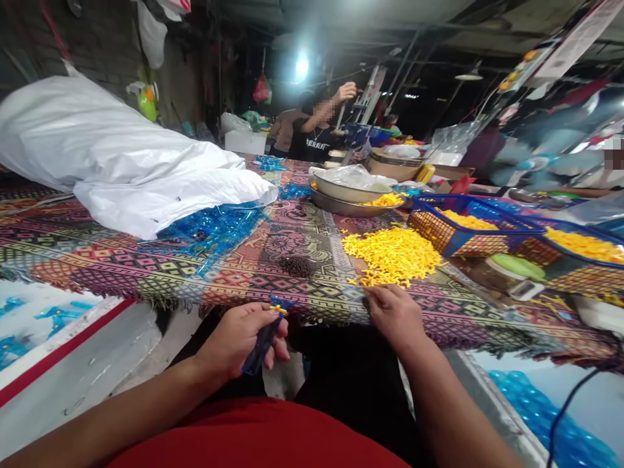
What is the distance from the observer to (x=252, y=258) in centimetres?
44.2

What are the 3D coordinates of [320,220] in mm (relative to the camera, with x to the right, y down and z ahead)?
(24, -58, 691)

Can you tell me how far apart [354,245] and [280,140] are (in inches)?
84.18

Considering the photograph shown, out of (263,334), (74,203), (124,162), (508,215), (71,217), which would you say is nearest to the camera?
(263,334)

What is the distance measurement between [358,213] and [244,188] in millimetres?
383

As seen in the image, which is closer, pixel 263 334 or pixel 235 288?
pixel 263 334

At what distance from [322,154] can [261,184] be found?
1189 mm

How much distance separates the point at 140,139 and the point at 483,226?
0.940 meters

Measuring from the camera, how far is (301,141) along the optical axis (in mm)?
1454

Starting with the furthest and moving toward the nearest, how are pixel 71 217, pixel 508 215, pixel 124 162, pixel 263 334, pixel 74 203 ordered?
1. pixel 508 215
2. pixel 74 203
3. pixel 71 217
4. pixel 124 162
5. pixel 263 334

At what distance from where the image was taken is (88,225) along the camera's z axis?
394 millimetres

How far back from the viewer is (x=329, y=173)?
68.2 centimetres

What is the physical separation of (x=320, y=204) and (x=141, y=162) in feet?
1.826

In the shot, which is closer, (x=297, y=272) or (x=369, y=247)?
(x=297, y=272)

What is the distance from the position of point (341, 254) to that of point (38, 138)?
2.425 feet

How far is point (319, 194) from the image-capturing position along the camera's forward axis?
2.352ft

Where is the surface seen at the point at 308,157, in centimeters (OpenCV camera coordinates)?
(-3.2, -76.2, 156.6)

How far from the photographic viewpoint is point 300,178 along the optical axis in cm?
108.3

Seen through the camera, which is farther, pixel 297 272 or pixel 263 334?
pixel 297 272

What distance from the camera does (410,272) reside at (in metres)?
0.519

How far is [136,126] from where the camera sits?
1.582ft

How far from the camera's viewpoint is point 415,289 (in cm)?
48.7

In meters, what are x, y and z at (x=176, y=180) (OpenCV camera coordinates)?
(-0.308, -0.165, 0.419)
